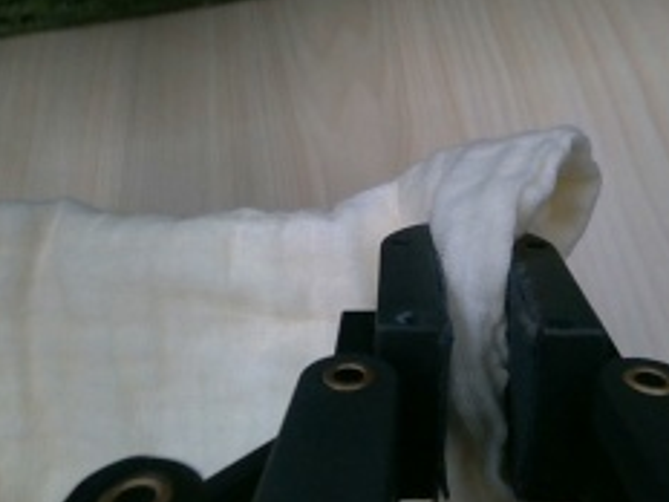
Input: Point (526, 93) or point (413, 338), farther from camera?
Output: Point (526, 93)
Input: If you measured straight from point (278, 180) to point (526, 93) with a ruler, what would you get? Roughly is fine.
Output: 110mm
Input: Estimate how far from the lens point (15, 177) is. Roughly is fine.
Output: 272mm
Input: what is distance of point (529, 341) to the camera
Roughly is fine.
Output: 72mm
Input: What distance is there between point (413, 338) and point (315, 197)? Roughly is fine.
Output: 178mm
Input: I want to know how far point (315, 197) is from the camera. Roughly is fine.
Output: 246mm
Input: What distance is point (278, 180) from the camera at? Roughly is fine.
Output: 252mm
